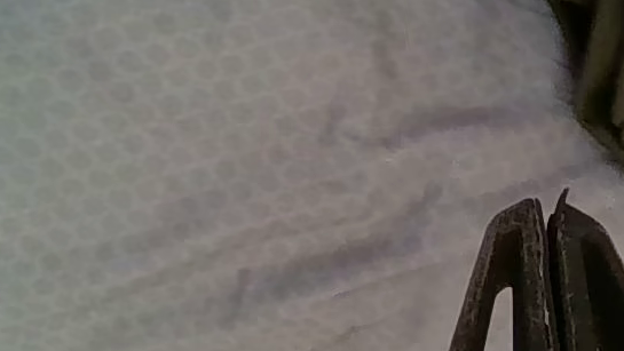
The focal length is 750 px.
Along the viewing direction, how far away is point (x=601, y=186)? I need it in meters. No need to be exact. about 0.25 meters
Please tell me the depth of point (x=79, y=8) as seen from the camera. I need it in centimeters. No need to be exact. about 22 centimeters
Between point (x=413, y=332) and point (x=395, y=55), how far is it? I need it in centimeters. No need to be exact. about 10 centimeters
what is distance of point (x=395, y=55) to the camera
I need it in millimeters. about 231 millimeters
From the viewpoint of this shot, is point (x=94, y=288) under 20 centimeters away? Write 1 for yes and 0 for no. 0
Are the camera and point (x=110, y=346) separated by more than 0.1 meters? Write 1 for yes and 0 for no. 1
